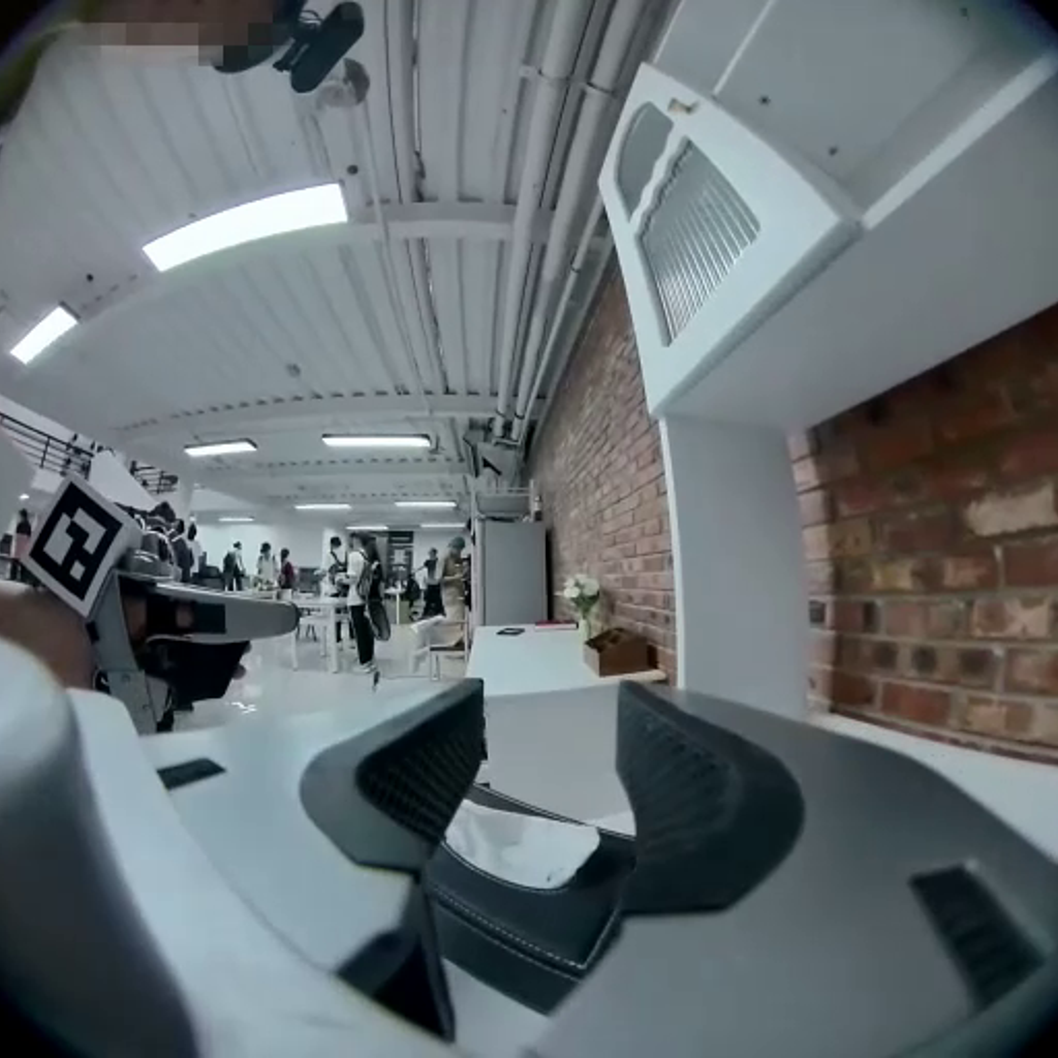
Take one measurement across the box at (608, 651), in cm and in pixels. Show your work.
Physical span ≈ 19.3 cm
Edges: (585, 651), (647, 651)
Span in pixels = 647 - 585 = 62 px
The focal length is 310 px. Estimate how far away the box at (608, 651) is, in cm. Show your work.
Depth = focal length * physical span / span in pixels = 310 * 19.3 / 62 = 96.5 cm
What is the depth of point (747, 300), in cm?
19.6
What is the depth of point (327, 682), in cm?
236.5
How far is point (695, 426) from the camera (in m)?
0.374
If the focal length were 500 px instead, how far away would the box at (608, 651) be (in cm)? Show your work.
Depth = focal length * physical span / span in pixels = 500 * 19.3 / 62 = 155.6 cm
